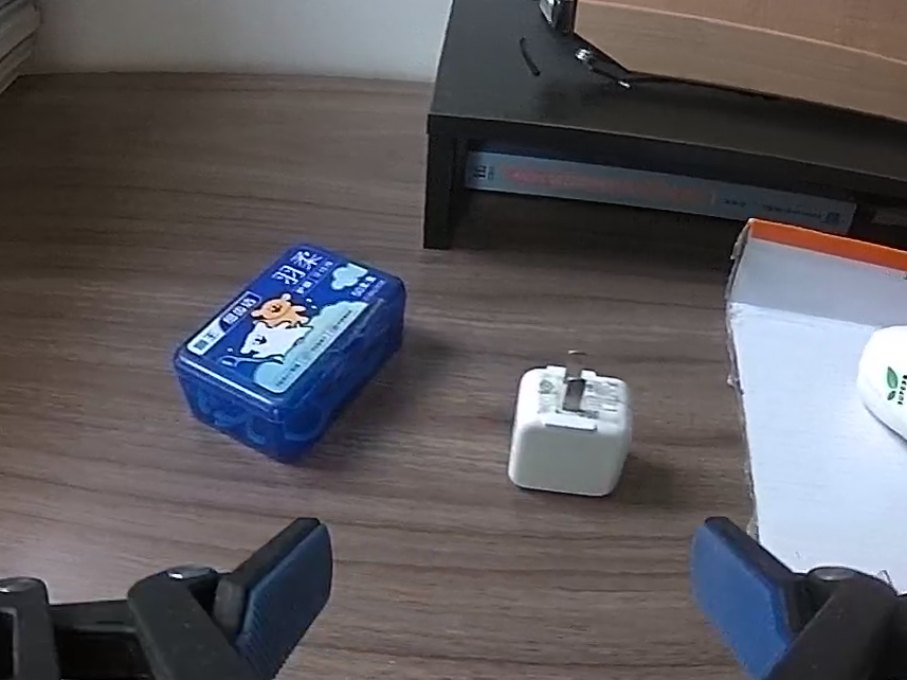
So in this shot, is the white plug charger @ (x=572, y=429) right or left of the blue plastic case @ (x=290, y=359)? Right
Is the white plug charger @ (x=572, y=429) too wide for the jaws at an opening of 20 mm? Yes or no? Yes
